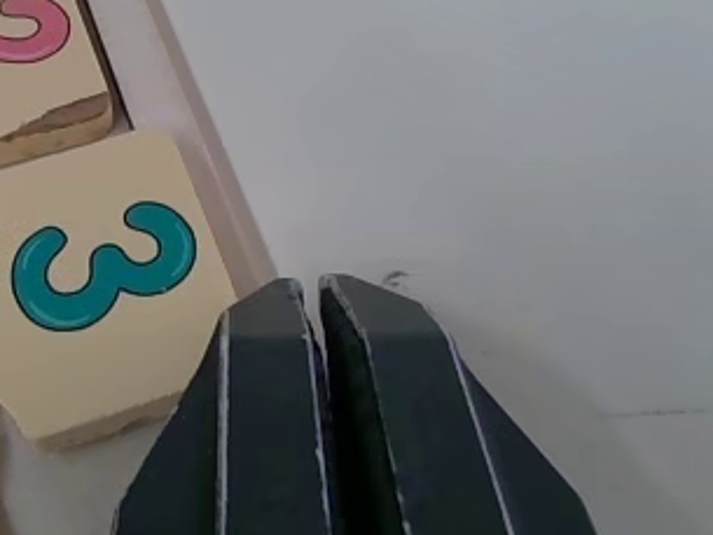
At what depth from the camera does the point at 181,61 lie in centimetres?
12.4

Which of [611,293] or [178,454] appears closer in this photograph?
[178,454]

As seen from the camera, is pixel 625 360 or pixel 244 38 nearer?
pixel 625 360

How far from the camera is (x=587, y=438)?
0.336 feet

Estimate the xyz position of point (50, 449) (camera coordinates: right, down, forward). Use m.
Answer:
(-0.032, 0.019, 0.092)

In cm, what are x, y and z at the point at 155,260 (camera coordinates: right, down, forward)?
(-2.3, -0.1, 10.4)

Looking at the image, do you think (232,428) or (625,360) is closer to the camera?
(232,428)

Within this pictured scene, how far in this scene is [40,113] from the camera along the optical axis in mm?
114

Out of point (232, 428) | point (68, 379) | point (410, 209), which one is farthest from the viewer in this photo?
point (410, 209)

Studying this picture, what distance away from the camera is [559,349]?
10.8cm

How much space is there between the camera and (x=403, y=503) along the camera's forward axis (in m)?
0.065

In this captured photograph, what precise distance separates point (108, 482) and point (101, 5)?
71 mm

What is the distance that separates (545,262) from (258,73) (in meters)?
0.046

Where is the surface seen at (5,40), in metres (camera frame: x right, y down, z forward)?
(-0.048, -0.031, 0.120)

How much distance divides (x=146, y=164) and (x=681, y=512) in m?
0.071

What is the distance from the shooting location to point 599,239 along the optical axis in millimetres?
117

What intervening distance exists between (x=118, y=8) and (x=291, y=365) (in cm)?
7.3

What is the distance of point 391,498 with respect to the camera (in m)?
0.066

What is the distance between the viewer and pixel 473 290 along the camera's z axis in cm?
11.1

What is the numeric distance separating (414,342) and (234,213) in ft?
0.117

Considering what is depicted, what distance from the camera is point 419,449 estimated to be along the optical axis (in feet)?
0.230

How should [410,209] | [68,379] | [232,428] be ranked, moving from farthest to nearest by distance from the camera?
[410,209]
[68,379]
[232,428]
